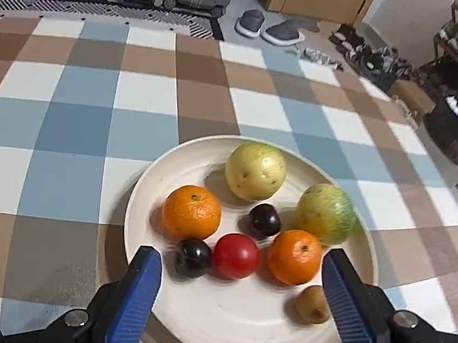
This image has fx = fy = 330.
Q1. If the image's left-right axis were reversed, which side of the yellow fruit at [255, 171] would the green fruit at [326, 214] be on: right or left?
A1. left

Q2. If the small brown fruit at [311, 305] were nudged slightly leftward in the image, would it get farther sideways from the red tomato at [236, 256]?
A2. no

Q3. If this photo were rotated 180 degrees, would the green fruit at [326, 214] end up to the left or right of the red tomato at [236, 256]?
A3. left

